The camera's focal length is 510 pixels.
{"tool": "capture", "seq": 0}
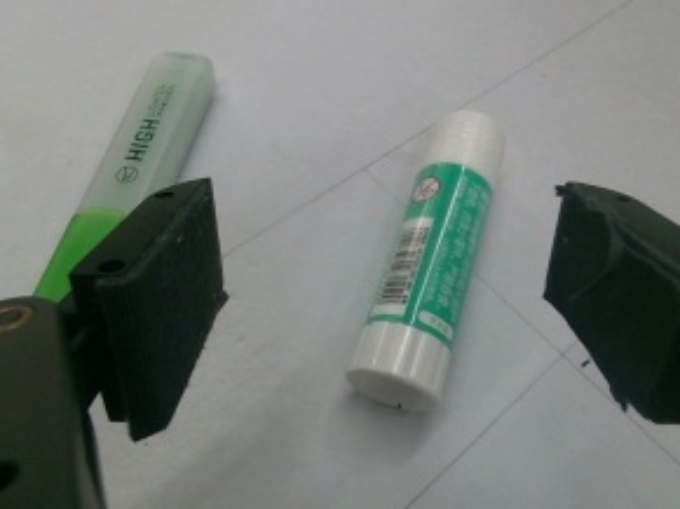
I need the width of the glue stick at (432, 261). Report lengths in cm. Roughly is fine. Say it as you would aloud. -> two centimetres
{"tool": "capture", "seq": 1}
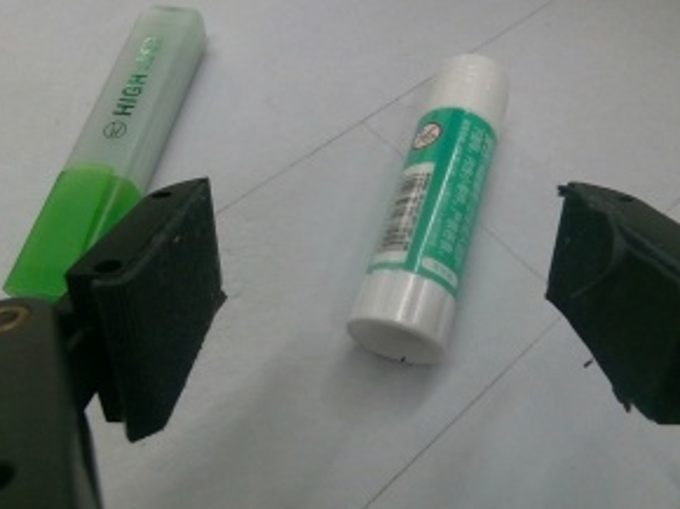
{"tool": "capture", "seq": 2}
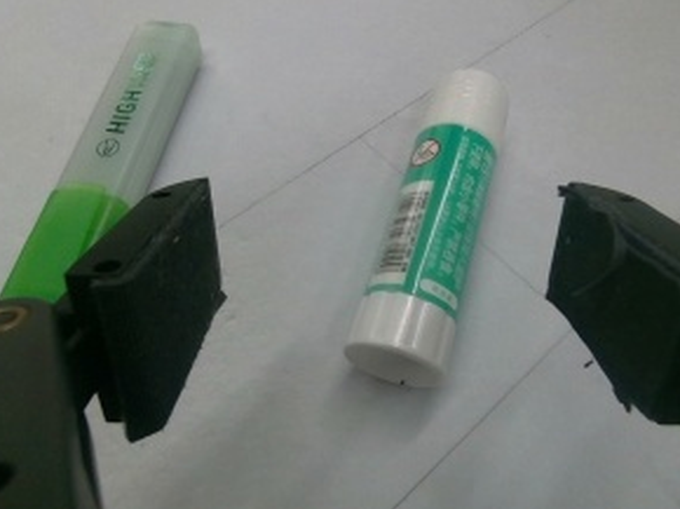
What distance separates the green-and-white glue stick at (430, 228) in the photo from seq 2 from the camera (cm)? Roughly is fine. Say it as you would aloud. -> thirteen centimetres
